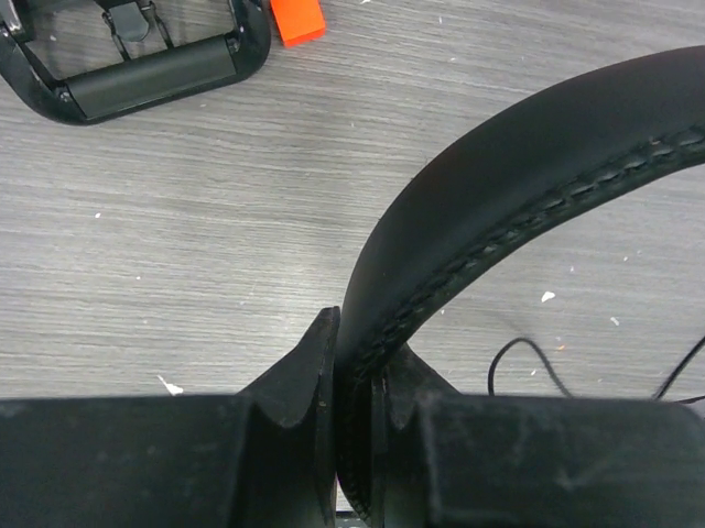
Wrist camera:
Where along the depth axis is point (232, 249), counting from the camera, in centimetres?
about 31.4 cm

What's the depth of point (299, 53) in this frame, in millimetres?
about 291 mm

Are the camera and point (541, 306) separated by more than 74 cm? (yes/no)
no

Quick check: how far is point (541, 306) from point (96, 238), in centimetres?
about 31.4 cm

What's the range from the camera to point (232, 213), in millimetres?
about 309 mm

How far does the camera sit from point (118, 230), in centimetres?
about 30.1 cm

